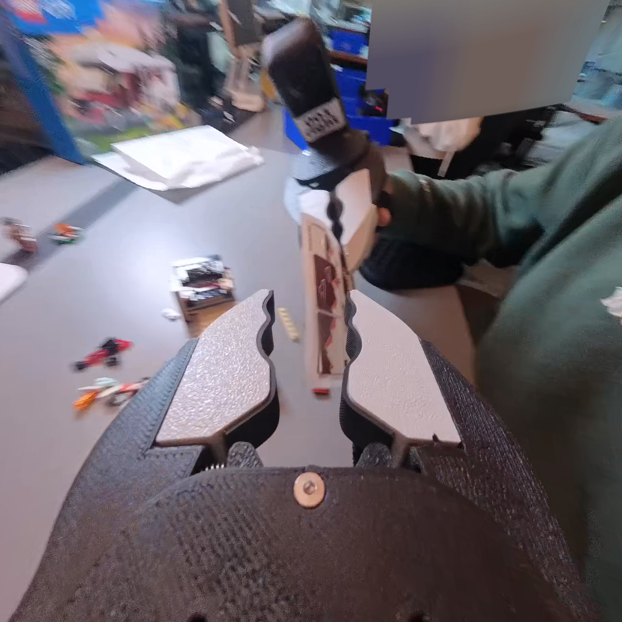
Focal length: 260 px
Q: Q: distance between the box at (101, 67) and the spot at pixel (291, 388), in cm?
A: 62.4
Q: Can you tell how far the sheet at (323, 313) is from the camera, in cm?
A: 13.8
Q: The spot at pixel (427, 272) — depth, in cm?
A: 39.8
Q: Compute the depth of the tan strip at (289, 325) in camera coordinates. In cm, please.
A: 31.7
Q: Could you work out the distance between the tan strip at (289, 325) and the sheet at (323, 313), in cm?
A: 18.3
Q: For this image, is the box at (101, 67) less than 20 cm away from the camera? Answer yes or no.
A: No
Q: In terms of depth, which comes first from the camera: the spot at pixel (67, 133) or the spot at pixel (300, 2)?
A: spot at pixel (67, 133)
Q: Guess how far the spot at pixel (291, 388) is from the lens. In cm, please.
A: 27.0
